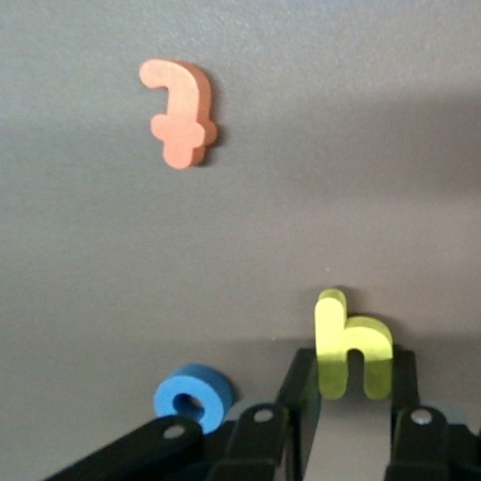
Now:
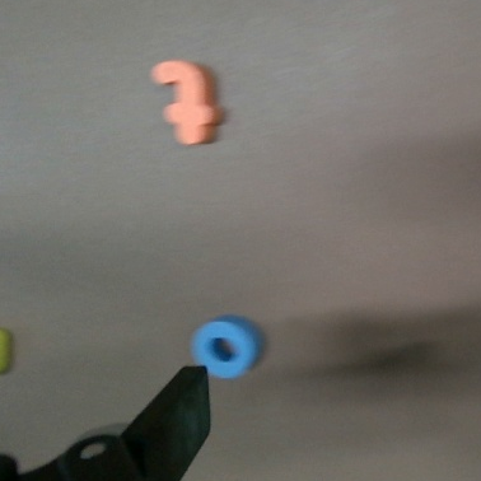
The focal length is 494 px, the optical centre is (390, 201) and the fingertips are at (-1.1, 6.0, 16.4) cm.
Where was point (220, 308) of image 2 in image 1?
[188, 357]
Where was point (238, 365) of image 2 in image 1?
[209, 420]
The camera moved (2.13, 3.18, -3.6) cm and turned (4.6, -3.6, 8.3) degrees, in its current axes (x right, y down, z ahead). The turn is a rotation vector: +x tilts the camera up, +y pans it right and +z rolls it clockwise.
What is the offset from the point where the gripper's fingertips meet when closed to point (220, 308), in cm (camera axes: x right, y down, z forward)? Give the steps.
Same point in image 1: (188, 357)
Lens distortion: small
With the camera's turn undone = (188, 357) rotated by (-4.6, 3.6, -8.3) degrees = (245, 424)
Disparity in y = 424 - 308 = 116 px
Pixels from centre = 424 - 201 = 223 px
Depth = (focal length · move down - pixels from centre · move ahead) / disparity = (494 · 3.18 - 223 · (-3.6)) / 116 = (1570.92 - (-802.8)) / 116 = 2373.72 / 116 = 20.5 cm
Right of the camera = (x - centre x) · depth / focal length = (220 - 390) · 20.5 / 494 = -7.1 cm
Down from the camera = (y - centre y) · depth / focal length = (308 - 201) · 20.5 / 494 = 4.4 cm
From the fingertips = (right, down, depth) - fingertips = (-7.1, 4.4, 20.5) - (-1.1, 6.0, 16.4) = (-6.0, -1.6, 4.1) cm
If I closed now, would that point be between the fingertips? no
